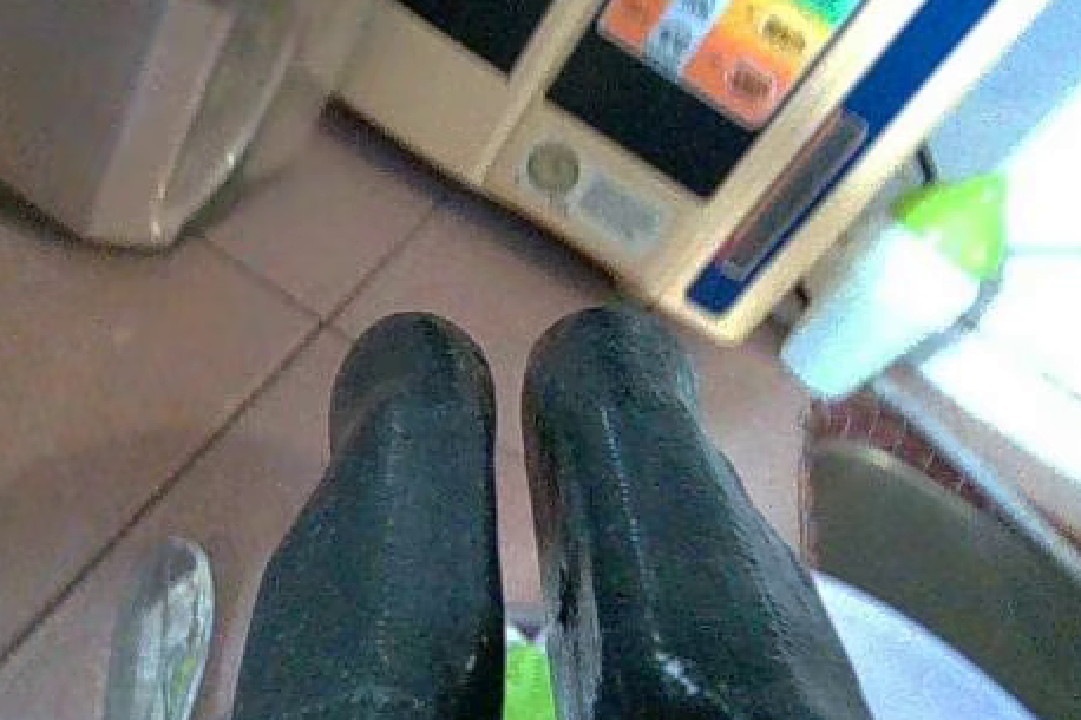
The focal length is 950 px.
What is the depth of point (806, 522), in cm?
34.9
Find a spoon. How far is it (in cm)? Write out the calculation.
Pixel: (154, 636)
Endpoints: (111, 652), (201, 672)
Span in the image = √((201 − 111)² + (672 − 652)²) = 92 px
Physical span ≈ 1.8 cm
Depth = focal length × physical span ÷ span in the image = 950 × 1.8 ÷ 92 = 18.6 cm
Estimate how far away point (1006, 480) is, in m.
0.47
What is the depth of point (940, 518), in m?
0.45
